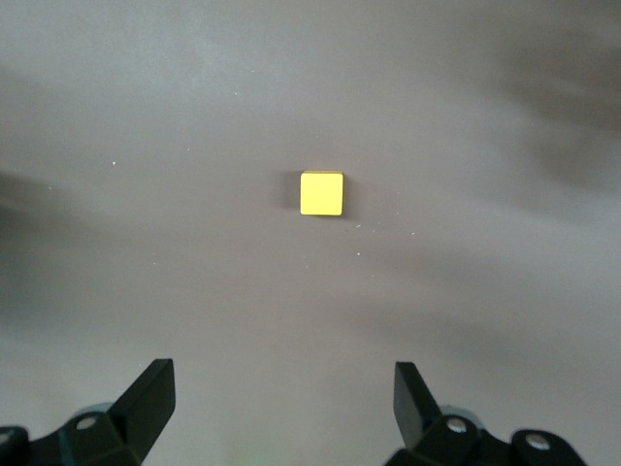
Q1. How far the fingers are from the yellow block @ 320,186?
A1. about 31.2cm

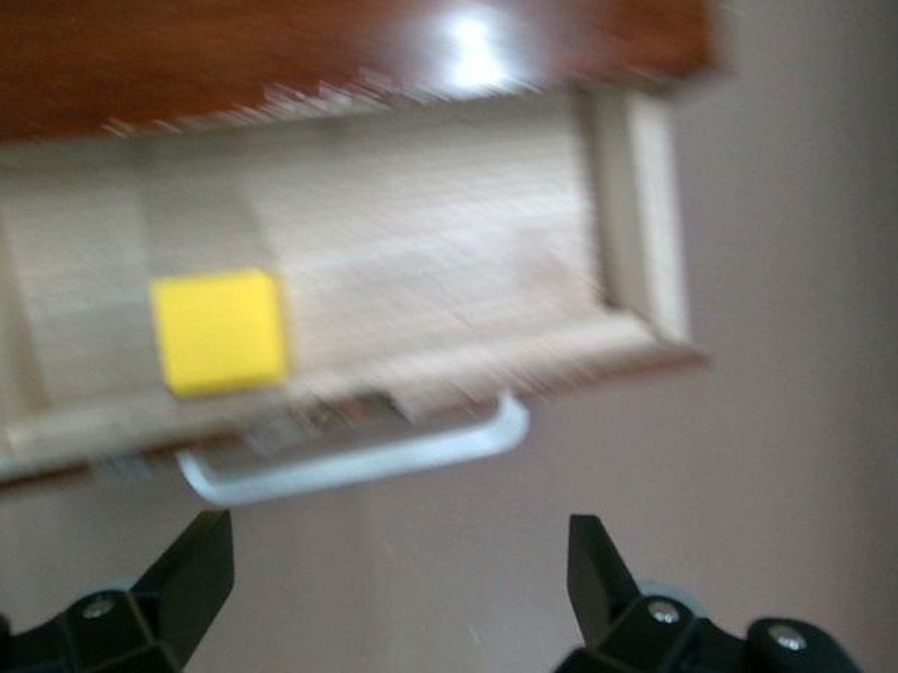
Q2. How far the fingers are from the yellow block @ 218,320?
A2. about 14.0cm

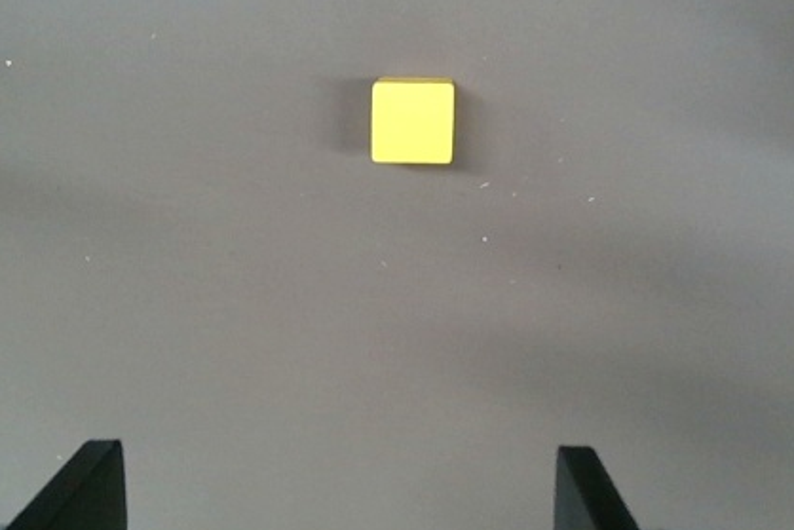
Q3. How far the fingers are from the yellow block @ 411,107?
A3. about 31.4cm

